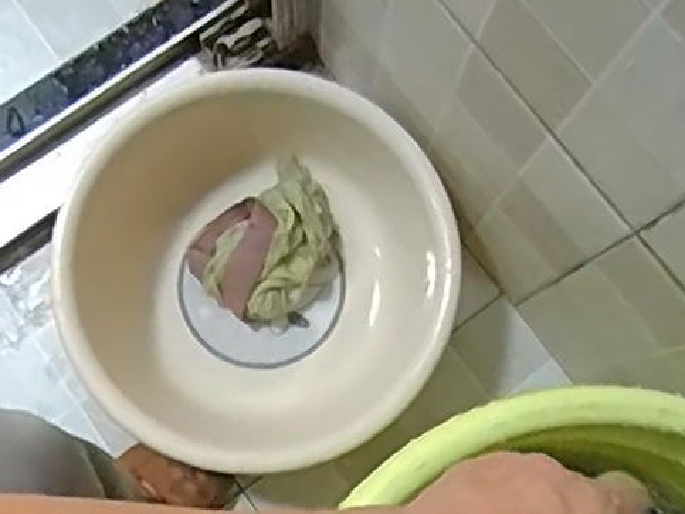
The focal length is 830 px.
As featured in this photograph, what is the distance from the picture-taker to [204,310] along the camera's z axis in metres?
0.757

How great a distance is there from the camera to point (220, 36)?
2.505 feet

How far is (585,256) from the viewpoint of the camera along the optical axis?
1.895ft

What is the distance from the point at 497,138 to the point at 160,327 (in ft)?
1.212

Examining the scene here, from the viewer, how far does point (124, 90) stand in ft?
2.492

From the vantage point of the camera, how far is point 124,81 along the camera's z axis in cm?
75.5

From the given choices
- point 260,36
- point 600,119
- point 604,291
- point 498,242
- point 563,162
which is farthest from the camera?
point 260,36

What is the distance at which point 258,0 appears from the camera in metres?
0.744

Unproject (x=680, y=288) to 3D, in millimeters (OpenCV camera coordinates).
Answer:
(197, 19, 497)

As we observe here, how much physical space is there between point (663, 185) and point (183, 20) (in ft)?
1.655

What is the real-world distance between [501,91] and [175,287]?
1.221ft

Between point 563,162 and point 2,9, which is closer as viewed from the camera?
point 563,162

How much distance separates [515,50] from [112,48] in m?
0.446

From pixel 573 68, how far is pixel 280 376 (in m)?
0.412

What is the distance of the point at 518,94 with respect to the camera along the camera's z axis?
20.20 inches

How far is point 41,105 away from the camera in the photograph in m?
0.771

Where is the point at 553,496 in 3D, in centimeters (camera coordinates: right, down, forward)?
(8.3, 9.4, 33.4)

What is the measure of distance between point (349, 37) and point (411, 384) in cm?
31.5

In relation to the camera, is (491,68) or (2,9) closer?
(491,68)

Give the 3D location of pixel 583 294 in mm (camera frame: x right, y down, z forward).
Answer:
(176, 28, 619)

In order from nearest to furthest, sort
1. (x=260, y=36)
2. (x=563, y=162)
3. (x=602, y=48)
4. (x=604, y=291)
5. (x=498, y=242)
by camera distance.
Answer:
(x=602, y=48), (x=563, y=162), (x=604, y=291), (x=498, y=242), (x=260, y=36)

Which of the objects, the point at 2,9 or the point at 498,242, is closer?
the point at 498,242

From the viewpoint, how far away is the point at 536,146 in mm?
532
